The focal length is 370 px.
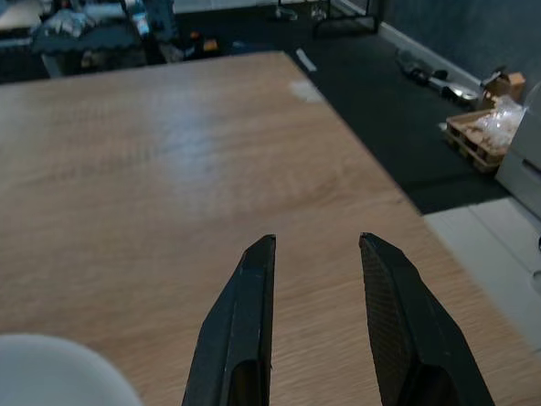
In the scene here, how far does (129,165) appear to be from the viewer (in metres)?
0.330

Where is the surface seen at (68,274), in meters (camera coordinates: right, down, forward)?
(-0.129, 0.046, 0.240)

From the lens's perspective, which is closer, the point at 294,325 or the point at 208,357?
the point at 208,357

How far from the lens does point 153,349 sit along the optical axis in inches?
7.87

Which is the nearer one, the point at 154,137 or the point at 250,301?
the point at 250,301

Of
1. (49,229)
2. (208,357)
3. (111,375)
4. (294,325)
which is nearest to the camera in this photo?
(208,357)

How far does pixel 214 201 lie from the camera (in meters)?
0.289

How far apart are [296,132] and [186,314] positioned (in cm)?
21.3

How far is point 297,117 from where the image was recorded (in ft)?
1.268

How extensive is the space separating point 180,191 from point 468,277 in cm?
21.4

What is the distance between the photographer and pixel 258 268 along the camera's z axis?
0.277ft

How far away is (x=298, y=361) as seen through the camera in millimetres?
190

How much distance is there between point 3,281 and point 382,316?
0.248 m

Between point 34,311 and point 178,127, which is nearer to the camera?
point 34,311

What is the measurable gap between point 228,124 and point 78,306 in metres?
0.222

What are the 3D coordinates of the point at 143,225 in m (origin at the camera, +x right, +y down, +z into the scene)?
(-0.092, 0.016, 0.271)

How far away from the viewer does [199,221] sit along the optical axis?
273 mm

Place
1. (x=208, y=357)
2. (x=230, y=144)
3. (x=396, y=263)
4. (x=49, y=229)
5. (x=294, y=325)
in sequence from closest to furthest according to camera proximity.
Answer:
(x=208, y=357)
(x=396, y=263)
(x=294, y=325)
(x=49, y=229)
(x=230, y=144)

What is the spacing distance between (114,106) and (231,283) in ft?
1.281

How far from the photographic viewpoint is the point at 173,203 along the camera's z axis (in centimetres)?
28.9

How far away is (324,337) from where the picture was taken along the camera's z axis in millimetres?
199

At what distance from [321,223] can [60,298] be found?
6.81 inches

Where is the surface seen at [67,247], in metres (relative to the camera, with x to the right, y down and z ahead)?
(-0.139, 0.030, 0.258)
